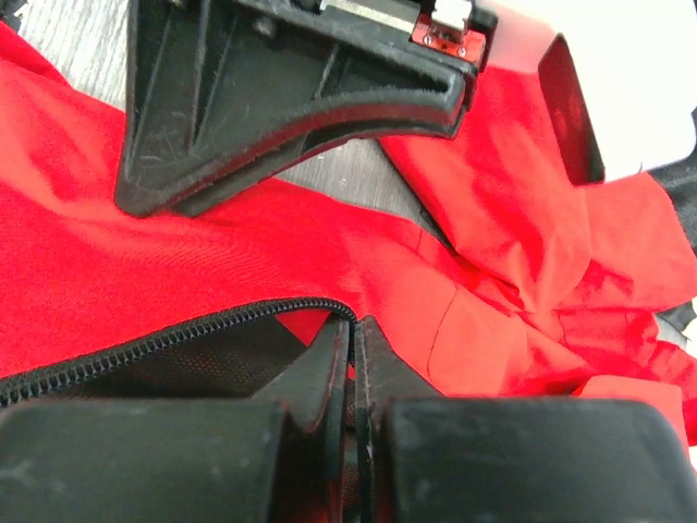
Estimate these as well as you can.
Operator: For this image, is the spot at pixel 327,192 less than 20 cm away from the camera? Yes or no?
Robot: no
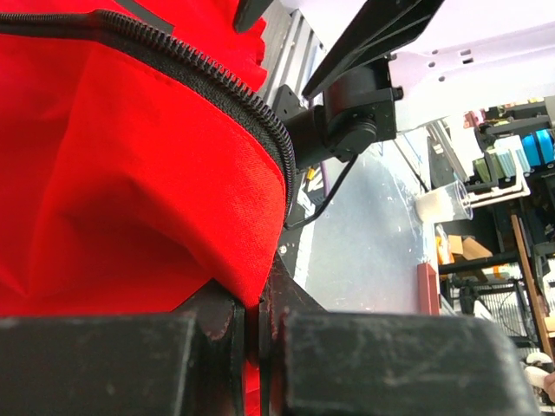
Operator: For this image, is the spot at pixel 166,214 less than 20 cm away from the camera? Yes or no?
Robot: yes
